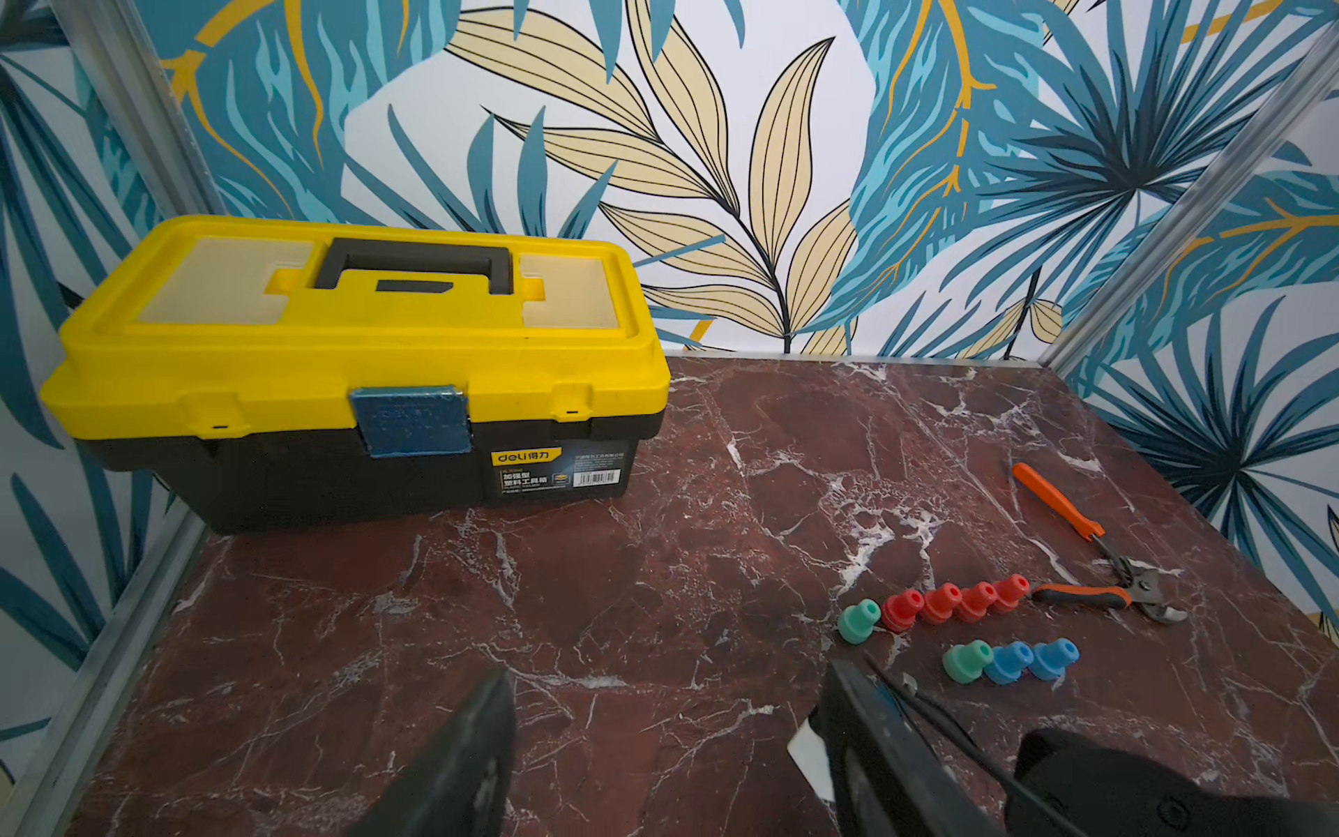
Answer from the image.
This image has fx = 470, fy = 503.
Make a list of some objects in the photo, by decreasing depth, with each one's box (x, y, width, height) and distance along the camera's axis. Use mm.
- orange handled pliers: [1013, 462, 175, 162], 508 mm
- yellow black toolbox: [42, 216, 628, 317], 277 mm

